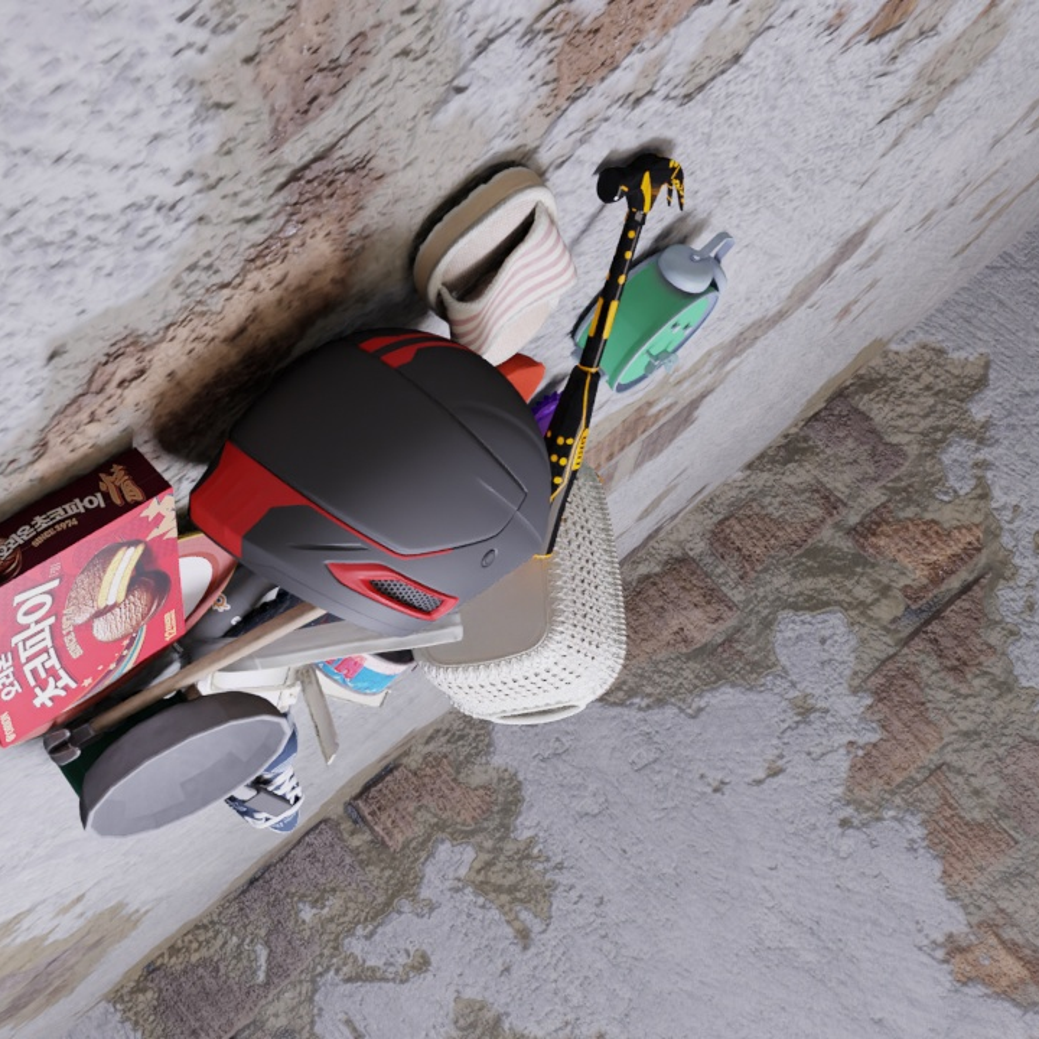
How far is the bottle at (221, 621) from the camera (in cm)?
103.4
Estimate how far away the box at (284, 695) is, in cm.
118.1
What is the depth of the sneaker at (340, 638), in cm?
104.7
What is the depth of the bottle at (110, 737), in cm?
112.2
